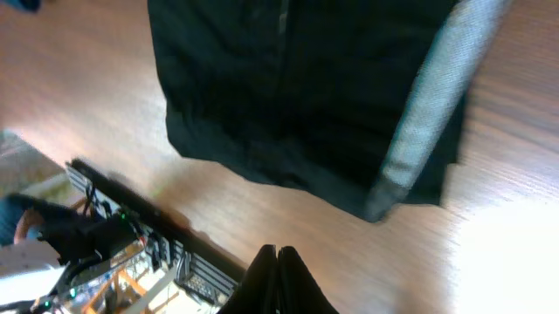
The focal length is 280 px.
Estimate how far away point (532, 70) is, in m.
0.170
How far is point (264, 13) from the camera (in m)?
0.243
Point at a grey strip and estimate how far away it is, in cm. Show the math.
Pixel: (429, 104)
Edges: (409, 96), (451, 116)
Apparent size = √((451 - 409)² + (116 - 96)²) = 47 px
True size ≈ 3.3 cm
Distance from the camera = focal length × true size / apparent size = 280 × 3.3 / 47 = 19.7 cm
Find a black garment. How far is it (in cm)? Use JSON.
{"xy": [297, 87], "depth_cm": 25.6}
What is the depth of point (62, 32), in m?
0.413
